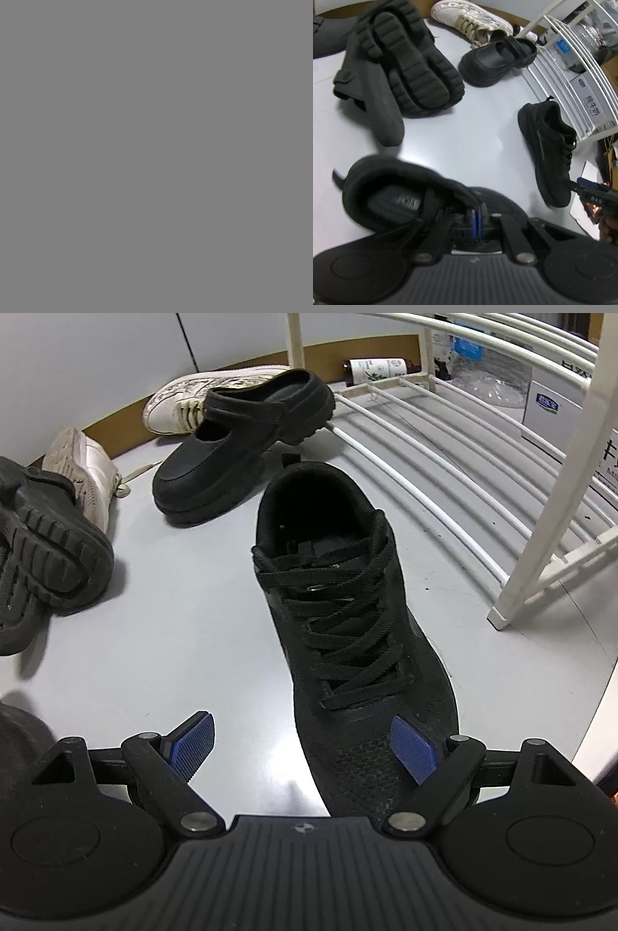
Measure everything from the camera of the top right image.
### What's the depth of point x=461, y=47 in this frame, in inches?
Roughly 18.2in.

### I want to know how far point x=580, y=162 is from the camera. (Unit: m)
Roughly 0.538m.

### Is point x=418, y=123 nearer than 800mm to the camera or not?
Yes.

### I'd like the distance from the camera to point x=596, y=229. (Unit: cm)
Roughly 47.9cm.

